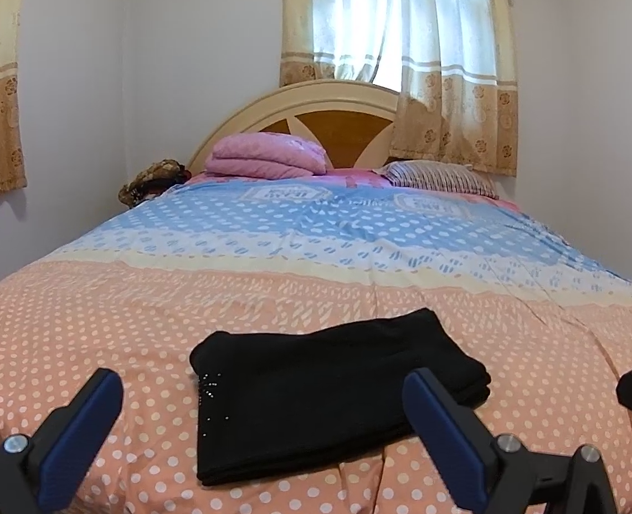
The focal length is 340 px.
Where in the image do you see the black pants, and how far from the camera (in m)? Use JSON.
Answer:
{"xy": [327, 395], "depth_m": 0.287}

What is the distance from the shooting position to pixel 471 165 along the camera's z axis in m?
1.854

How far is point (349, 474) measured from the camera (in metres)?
0.239

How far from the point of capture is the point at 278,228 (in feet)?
2.732

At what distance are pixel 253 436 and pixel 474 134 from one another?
2.062 meters

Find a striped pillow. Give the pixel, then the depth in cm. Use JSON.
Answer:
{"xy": [437, 176], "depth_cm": 163.8}

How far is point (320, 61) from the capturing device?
1.771 meters

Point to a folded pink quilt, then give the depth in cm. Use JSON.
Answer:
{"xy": [266, 156], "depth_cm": 155.3}

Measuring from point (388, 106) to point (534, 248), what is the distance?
1.272 m

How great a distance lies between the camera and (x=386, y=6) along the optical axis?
1.583 meters

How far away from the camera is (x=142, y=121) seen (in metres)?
1.939

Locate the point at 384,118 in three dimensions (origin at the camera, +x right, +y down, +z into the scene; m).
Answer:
(0.418, -0.797, 1.831)

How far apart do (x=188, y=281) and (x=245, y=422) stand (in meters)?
0.348

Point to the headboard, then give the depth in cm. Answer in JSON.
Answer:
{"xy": [327, 112], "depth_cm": 184.6}

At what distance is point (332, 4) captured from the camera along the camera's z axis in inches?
63.44

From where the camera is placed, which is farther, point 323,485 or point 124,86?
point 124,86

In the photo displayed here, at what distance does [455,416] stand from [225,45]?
2.238m

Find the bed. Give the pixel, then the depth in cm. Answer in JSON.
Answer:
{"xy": [327, 239], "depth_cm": 77.8}

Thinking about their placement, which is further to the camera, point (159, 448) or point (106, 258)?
point (106, 258)

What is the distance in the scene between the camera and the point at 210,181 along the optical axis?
146.3 centimetres

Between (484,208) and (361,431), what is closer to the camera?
(361,431)

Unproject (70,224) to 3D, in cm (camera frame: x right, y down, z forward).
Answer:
(-134.3, -19.9, 151.6)
